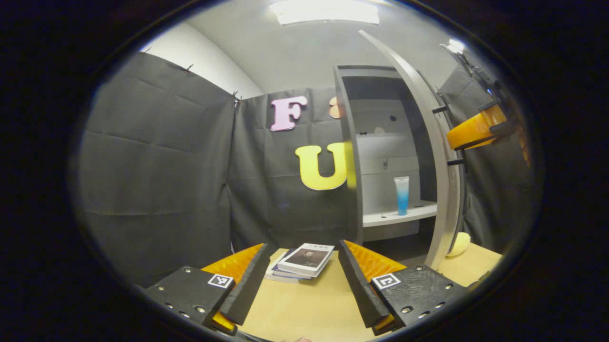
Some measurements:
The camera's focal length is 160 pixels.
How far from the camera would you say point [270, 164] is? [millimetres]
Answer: 1049 millimetres.
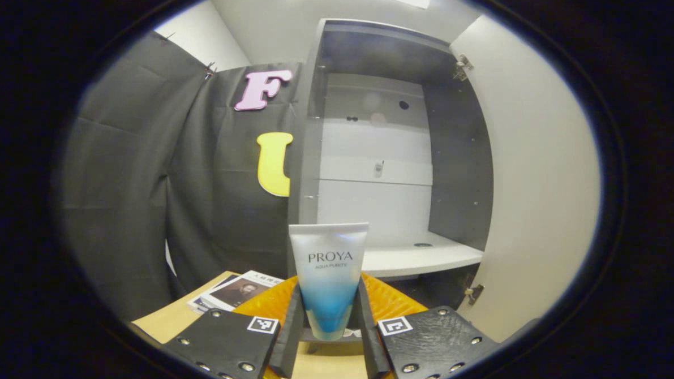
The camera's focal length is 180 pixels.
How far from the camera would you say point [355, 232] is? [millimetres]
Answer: 116 millimetres.
